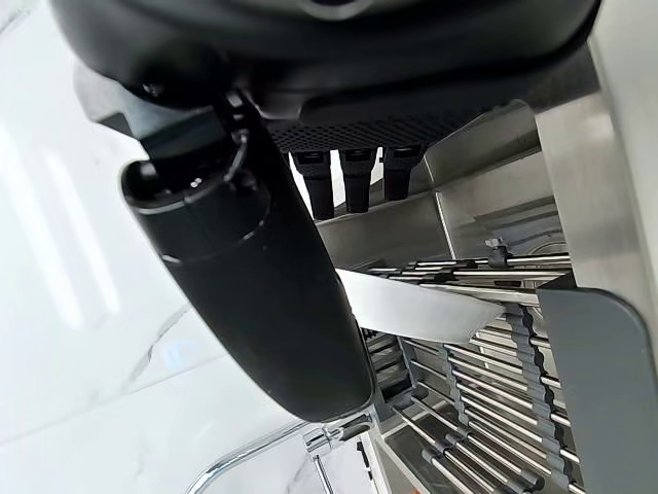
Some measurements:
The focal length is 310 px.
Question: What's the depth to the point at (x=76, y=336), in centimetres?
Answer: 44 centimetres.

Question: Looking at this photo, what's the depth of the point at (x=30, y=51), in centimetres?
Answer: 43 centimetres.

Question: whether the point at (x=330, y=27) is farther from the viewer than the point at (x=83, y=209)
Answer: No.

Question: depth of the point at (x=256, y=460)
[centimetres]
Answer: 50 centimetres.

